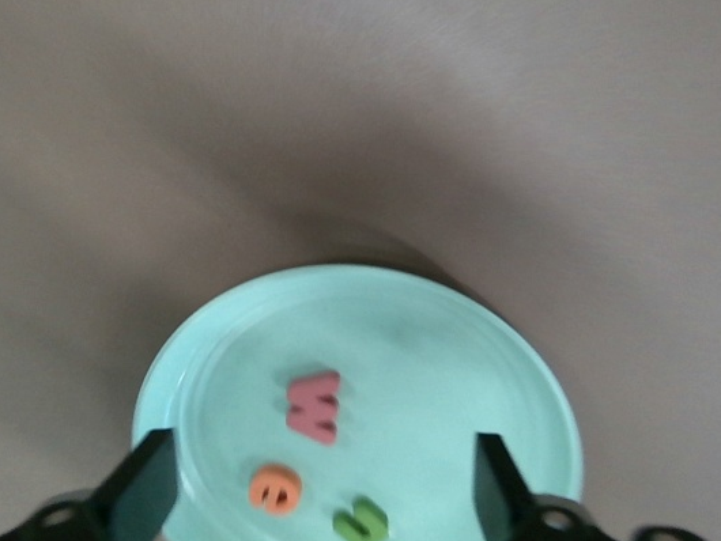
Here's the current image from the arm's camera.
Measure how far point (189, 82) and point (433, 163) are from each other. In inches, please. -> 4.1 inches
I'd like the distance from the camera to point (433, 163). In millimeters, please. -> 214 millimeters
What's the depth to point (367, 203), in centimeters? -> 22.1 centimeters
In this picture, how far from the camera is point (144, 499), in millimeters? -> 131 millimeters
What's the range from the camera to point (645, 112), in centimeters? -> 20.0 centimeters
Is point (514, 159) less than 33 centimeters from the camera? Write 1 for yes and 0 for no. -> 1
